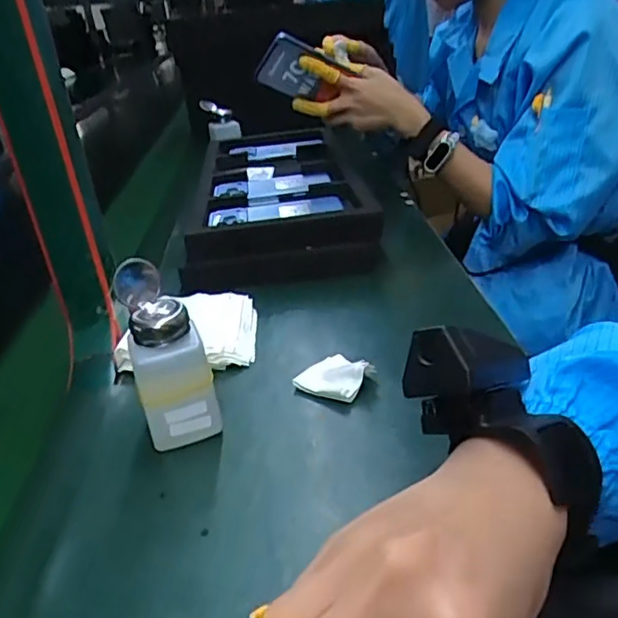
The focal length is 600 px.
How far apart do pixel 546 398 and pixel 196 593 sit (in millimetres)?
215

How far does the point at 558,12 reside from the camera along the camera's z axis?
25.84 inches

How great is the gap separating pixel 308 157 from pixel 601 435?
0.767 metres

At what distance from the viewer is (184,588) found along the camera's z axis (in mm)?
336

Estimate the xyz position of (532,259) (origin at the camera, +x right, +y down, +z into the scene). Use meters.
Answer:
(0.315, -0.069, 0.845)

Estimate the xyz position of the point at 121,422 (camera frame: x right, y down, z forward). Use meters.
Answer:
(-0.146, 0.089, 0.470)

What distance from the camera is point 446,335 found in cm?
25.0

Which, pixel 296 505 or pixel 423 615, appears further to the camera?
pixel 296 505

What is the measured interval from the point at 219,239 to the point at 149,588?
38.7 centimetres

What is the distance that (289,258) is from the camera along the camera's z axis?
66.2 cm

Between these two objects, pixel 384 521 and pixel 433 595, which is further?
pixel 384 521

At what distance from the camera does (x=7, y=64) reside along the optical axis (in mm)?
427

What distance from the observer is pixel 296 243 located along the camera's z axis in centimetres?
65.7

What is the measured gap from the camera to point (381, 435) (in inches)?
17.25

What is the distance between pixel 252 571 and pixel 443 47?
82.5cm

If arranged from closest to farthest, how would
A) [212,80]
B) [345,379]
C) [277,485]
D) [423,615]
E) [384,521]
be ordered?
[423,615], [384,521], [277,485], [345,379], [212,80]

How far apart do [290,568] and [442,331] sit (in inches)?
7.11

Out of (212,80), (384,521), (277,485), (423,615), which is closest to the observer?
(423,615)

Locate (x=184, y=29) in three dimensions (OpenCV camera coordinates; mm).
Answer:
(-251, -565, 1215)

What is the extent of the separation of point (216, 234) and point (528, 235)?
400 mm

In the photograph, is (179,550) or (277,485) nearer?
(179,550)

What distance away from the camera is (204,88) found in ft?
4.365

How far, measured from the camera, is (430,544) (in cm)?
19.2
